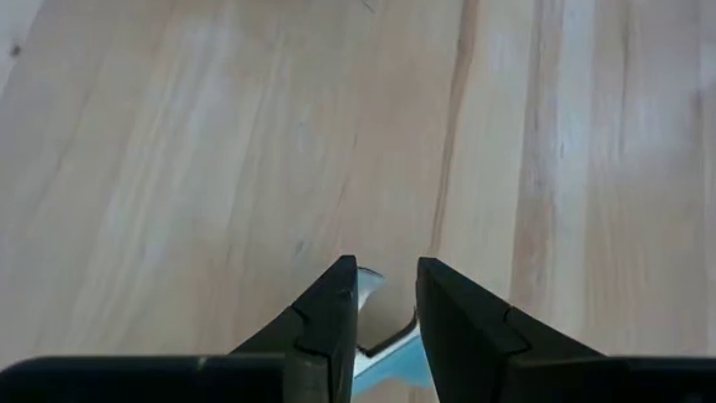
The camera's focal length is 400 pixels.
Question: Estimate depth: the pale-blue staple remover at (383, 346).
Answer: roughly 15.8 cm

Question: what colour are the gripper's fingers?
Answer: the gripper's fingers are black.

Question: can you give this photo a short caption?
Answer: a robot gripper's view of a small object with a curved metal edge between its two fingers.

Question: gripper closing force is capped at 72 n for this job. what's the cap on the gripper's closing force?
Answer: the closing force is capped at 72 n.

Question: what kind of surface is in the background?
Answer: a light wooden surface with visible grain

Question: Need depth of the surface at (476, 84) from the camera.
Answer: roughly 21.9 cm

Question: Identify the one closer to the camera: the surface at (150, 128) or the surface at (510, 259).
Answer: the surface at (150, 128)

